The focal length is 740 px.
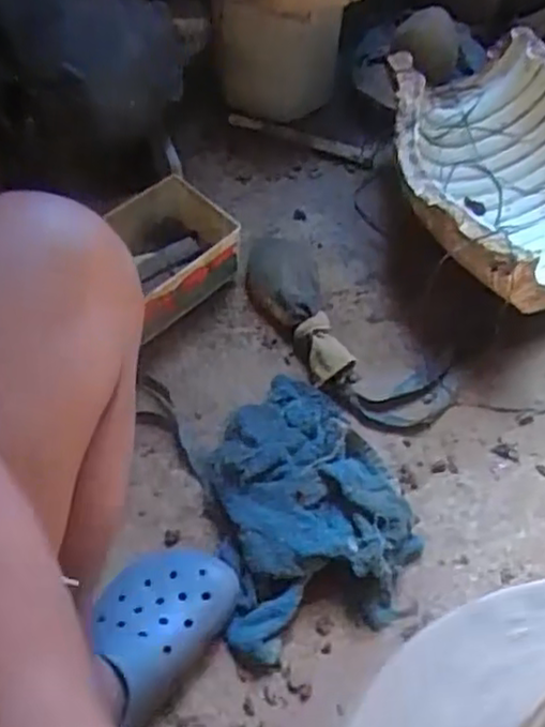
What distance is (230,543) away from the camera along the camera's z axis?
29.20 inches

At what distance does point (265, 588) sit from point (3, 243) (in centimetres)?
44.1

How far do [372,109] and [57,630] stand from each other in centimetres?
84.9

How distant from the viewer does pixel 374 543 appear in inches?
28.10

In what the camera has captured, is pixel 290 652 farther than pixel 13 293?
Yes

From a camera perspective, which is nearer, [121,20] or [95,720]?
[95,720]

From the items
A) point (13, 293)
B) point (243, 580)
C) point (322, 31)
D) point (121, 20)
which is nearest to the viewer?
point (13, 293)

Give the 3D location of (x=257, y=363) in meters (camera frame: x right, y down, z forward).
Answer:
(-0.018, 0.000, 0.874)

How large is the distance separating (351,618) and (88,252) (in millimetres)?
490

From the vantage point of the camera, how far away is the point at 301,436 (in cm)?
78.4

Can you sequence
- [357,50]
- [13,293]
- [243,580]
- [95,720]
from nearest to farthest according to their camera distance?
[95,720]
[13,293]
[243,580]
[357,50]

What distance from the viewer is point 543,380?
0.875 metres

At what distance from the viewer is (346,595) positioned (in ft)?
2.504

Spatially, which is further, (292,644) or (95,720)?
(292,644)

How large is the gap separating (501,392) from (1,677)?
2.163 feet

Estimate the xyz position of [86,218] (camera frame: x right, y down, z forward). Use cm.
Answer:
(-11.2, -8.6, 44.3)

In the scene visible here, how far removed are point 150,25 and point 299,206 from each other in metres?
0.290

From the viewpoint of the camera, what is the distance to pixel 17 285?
430mm

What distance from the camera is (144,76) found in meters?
0.817

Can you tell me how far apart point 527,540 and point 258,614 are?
0.991ft

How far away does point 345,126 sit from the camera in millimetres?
1028

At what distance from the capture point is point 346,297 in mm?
924

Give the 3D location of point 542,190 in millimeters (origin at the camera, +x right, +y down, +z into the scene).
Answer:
(359, -231, 981)
